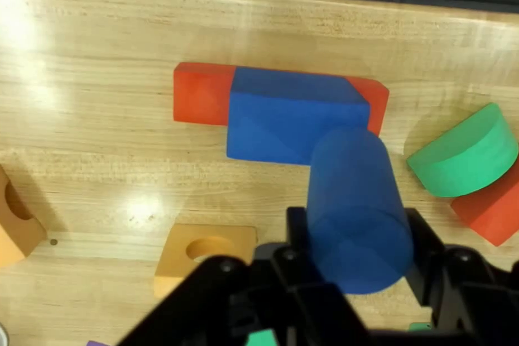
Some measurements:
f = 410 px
(1) Suppose someone exchanges the positions of the red block at (495,210) and the blue cylinder at (359,230); where would the red block at (495,210) sit relative to the blue cylinder at (359,230) in the photo, right or left? Return JSON.
Solution: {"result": "left"}
(2) If the two were slid sideways, each keeping its distance from the camera, until they overlapped in the picture, which of the green half-round or the blue cylinder at (359,230) would be partly hidden? Return JSON.
Solution: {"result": "the green half-round"}
(3) If the robot visits the green half-round first and then the blue cylinder at (359,230), which way does it travel between them, left or right? Return JSON.
Solution: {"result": "left"}
(4) If I'm facing the camera, should I look to my right or left of the blue block at (290,105) to find the green half-round? Return JSON.
Solution: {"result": "left"}
(5) For which would a laser rangefinder at the camera measure a shorter light flight time: the blue cylinder at (359,230) or the red block at (495,210)? Return JSON.
Solution: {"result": "the blue cylinder"}
(6) Between the claim that the red block at (495,210) is further left than the blue block at (290,105) and the claim that the blue block at (290,105) is further left than the red block at (495,210), which is mistaken, the first claim or the second claim? Return JSON.
Solution: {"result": "the first claim"}
